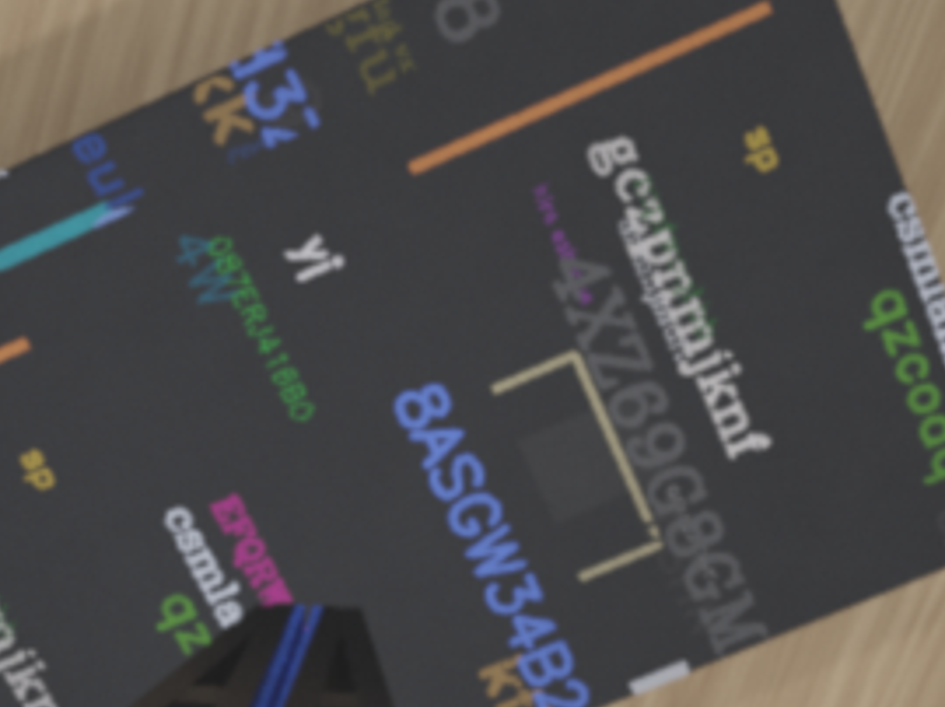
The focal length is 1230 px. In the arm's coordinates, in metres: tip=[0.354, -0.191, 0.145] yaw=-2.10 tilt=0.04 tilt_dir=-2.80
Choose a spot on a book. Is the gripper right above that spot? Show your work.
Book: pixel (418, 348)
Going straight down, the gripper lands at: (372, 408)
Offset right in the picture ~ 0.008 m
Offset up in the picture ~ 0.012 m
Picture right, in the arm's axes = (cos(yaw), sin(yaw)) = (cos(-2.10), sin(-2.10)) = (-0.505, -0.863)
Picture up, in the arm's axes = (-sin(yaw), cos(yaw)) = (0.863, -0.505)
Move = offset right * picture right + offset up * picture up = 0.008 * (-0.505, -0.863) + 0.012 * (0.863, -0.505) = (0.006, -0.013) m
Goal = tip + move = (0.354, -0.191) + (0.006, -0.013) = (0.360, -0.204) m
Length of the move = sqrt(0.006**2 + (-0.013)**2) = 0.014 m
Lined up (within 0.02 m)? 0.014 < 0.02, so yes
